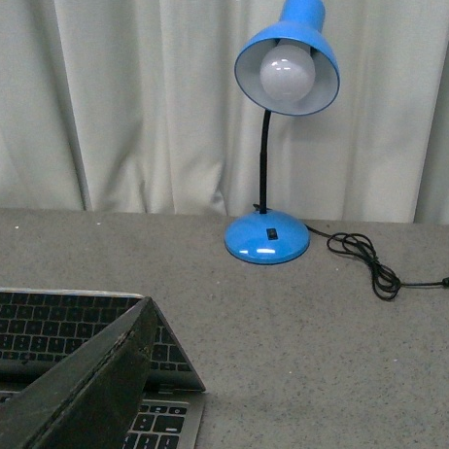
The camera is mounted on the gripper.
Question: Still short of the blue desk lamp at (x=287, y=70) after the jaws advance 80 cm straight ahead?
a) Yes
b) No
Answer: b)

